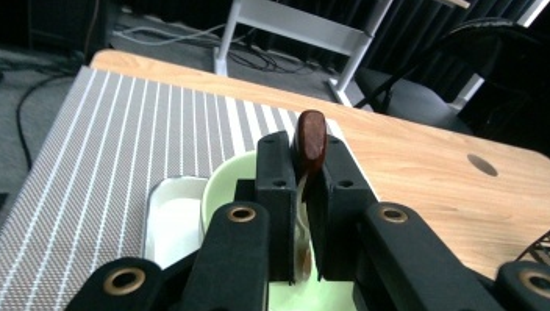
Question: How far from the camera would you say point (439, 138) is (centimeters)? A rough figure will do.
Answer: About 54 centimeters from the camera.

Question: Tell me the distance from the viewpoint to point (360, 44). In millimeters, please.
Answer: About 1876 millimeters from the camera.

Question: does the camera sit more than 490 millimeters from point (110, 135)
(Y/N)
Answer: N

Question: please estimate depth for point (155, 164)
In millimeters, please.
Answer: I'd estimate 277 millimeters.

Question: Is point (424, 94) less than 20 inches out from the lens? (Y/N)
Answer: N

